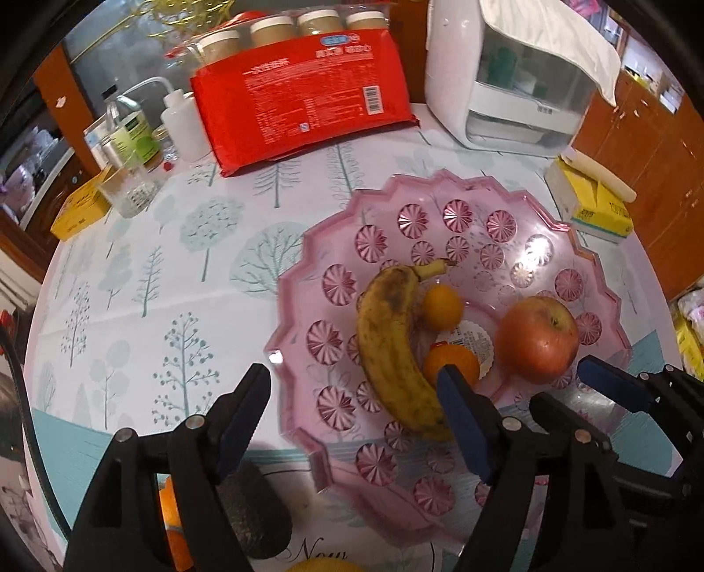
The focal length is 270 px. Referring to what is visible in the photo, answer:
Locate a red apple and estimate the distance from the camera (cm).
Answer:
(536, 346), 15.1 cm

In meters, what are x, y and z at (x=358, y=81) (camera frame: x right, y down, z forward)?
(0.011, -0.276, 0.264)

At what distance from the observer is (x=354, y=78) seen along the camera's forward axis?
259mm

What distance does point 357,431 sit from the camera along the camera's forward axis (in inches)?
5.74

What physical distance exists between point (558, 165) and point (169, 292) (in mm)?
514

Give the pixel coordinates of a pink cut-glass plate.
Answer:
(334,246)

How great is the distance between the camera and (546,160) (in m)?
0.328

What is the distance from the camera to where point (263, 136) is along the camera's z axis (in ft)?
0.897

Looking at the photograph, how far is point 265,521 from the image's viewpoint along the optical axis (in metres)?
0.118

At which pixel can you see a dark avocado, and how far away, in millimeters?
(255, 510), 121 millimeters

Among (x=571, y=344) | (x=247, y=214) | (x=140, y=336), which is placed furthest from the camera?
(x=247, y=214)

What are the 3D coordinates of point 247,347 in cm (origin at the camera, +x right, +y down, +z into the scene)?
(-8.7, 4.2, 21.6)

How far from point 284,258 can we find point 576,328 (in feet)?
0.854

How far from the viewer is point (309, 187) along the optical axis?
29.6 centimetres

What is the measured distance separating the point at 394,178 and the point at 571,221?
25.9cm

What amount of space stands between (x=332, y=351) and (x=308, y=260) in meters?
0.061

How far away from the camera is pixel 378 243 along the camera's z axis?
20.6cm

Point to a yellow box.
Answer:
[79,211]

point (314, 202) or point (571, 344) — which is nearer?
point (571, 344)

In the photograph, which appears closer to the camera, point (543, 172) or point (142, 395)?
point (142, 395)

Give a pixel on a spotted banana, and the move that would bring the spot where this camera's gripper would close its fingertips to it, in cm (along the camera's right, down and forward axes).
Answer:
[390, 343], offset (2.4, -0.7, 3.1)

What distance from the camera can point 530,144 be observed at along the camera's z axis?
0.317 metres
